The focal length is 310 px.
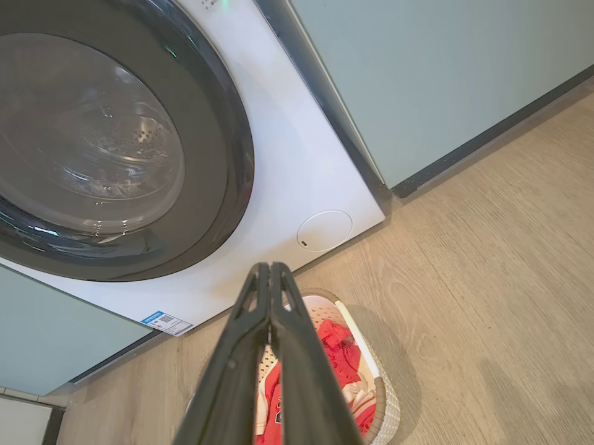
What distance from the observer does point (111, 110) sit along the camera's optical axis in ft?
1.27

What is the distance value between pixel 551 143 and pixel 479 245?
0.24m

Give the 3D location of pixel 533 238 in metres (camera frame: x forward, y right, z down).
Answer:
(0.500, 0.363, 0.024)

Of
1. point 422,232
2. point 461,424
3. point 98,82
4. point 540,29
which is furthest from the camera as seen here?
point 422,232

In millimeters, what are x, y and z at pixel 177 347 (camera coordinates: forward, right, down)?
(791, -320, 337)

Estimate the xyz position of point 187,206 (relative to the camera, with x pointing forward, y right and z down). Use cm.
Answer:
(47.1, -17.4, -2.5)

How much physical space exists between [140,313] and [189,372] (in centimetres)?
19.2

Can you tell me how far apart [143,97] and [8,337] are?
0.69m

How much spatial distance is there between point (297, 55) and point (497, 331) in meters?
0.47

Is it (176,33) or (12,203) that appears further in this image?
(12,203)

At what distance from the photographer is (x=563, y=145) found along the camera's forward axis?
22.02 inches

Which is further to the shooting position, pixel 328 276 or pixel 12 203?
pixel 328 276

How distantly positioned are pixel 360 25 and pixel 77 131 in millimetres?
410

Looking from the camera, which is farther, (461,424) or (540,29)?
(540,29)

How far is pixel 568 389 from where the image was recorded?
38.3cm

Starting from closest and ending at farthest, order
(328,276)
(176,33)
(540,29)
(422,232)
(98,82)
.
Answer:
1. (176,33)
2. (98,82)
3. (540,29)
4. (422,232)
5. (328,276)

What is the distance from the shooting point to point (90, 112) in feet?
1.26

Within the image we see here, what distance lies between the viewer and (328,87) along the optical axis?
438 mm

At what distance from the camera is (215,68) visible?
33.3 centimetres

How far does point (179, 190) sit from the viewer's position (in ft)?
1.51

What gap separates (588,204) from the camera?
1.590 feet

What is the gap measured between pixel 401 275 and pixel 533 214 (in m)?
0.23

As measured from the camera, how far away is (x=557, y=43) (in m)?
0.48
